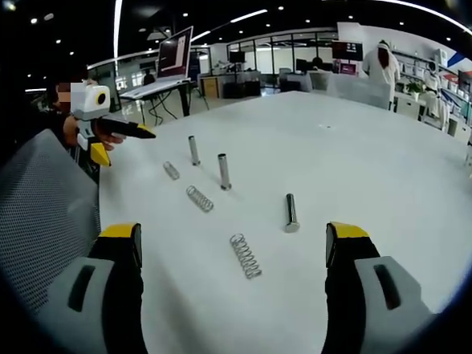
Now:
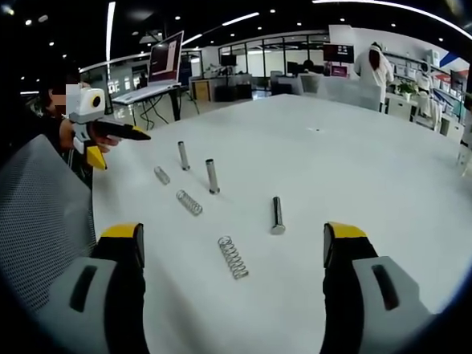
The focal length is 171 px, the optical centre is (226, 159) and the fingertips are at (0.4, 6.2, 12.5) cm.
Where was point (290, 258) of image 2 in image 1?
[303, 257]
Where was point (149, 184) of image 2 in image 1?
[158, 179]
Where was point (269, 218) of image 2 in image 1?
[283, 215]
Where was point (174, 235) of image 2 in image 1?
[183, 232]
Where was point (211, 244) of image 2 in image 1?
[223, 242]
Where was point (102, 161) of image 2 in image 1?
[106, 158]
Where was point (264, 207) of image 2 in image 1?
[277, 204]
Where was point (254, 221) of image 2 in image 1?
[267, 218]
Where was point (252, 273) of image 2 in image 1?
[265, 272]
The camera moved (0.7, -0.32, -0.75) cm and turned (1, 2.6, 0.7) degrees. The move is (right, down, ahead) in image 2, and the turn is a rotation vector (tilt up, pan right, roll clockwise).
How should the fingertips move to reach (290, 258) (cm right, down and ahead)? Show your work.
In image 1: (303, 257)
Lens distortion: too large to triangulate
Depth by eye ~ 15.9 cm
Right of the camera ~ 7.1 cm
Down from the camera ~ 11.2 cm
From the fingertips = (right, down, depth) - fingertips = (7.1, 11.2, 15.9) - (0.4, 6.2, 12.5) = (6.7, 5.0, 3.4) cm
Would the fingertips close on that exact spot? no
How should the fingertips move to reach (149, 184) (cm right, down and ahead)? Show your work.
In image 1: (158, 179)
Lens distortion: small
With the camera's turn undone = (158, 179) rotated by (-1, -2.6, -0.7) degrees = (149, 183)
Disparity in y = 183 - 184 = -1 px, too small to triangulate
Depth by eye ~ 32.9 cm
Right of the camera ~ -16.2 cm
Down from the camera ~ 5.1 cm
From the fingertips = (right, down, depth) - fingertips = (-16.2, 5.1, 32.9) - (0.4, 6.2, 12.5) = (-16.6, -1.1, 20.4) cm
Would the fingertips close on that exact spot? no
